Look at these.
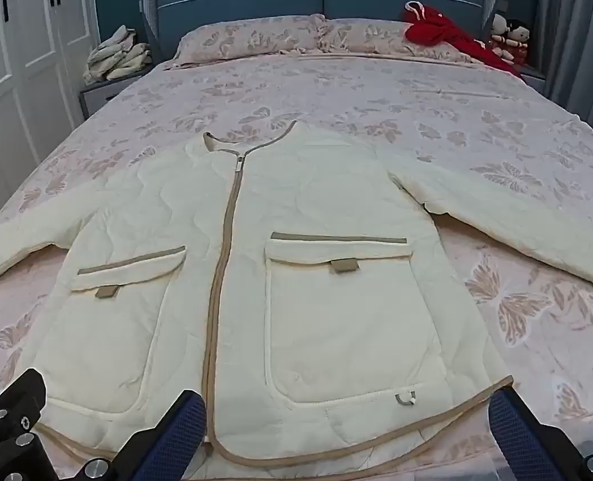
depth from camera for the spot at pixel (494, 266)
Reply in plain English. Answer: The depth of the spot at pixel (494, 266) is 15.3 inches.
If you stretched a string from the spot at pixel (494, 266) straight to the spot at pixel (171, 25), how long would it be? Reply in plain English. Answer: The spot at pixel (494, 266) and the spot at pixel (171, 25) sit about 77.7 inches from each other.
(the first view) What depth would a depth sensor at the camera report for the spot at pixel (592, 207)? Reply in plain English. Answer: The camera is separated from the spot at pixel (592, 207) by 19.6 inches.
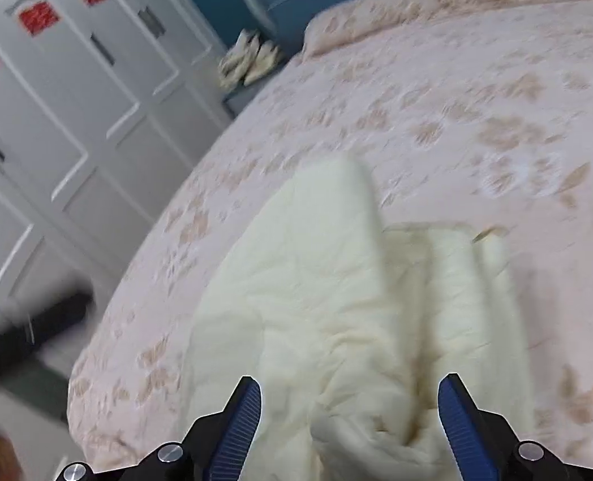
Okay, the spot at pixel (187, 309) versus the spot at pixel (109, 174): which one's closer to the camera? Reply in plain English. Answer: When the spot at pixel (187, 309) and the spot at pixel (109, 174) are compared by distance to the camera, the closer is the spot at pixel (187, 309).
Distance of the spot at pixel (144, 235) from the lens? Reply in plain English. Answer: Looking through the camera, the spot at pixel (144, 235) is about 59.8 inches away.
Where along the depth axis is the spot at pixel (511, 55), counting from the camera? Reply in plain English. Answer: The spot at pixel (511, 55) has a depth from the camera of 23.2 inches.
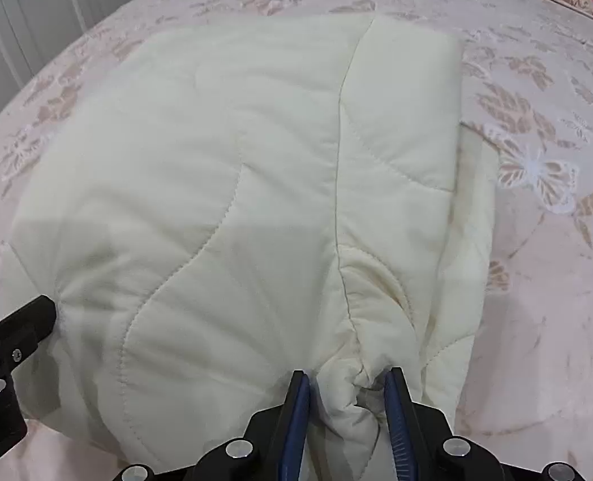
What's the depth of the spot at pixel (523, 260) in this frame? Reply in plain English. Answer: The depth of the spot at pixel (523, 260) is 8.6 inches.
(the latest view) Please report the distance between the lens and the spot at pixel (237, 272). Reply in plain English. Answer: Relative to the camera, the spot at pixel (237, 272) sits at a depth of 4.4 inches.
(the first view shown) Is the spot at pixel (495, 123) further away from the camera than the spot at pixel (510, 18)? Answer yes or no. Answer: no
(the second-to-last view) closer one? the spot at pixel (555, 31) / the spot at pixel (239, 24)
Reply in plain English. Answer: When the spot at pixel (555, 31) and the spot at pixel (239, 24) are compared by distance to the camera, the closer is the spot at pixel (555, 31).
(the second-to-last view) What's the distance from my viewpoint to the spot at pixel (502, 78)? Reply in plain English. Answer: The range from the camera to the spot at pixel (502, 78) is 20.9 inches.
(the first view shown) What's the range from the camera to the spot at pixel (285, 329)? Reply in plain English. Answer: Looking through the camera, the spot at pixel (285, 329) is about 12.3 inches away.
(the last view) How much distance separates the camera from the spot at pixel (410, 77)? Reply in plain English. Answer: The z-distance from the camera to the spot at pixel (410, 77) is 5.5 inches.
